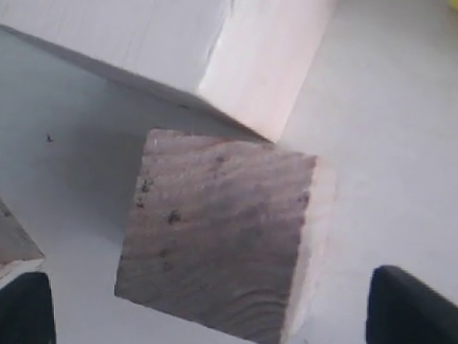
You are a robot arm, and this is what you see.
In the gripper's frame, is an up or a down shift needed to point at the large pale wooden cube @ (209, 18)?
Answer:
up
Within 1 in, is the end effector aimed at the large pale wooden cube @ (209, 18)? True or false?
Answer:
false
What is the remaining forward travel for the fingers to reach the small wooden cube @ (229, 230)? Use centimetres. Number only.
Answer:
2.0
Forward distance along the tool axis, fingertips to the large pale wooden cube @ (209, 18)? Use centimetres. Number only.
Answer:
1.5
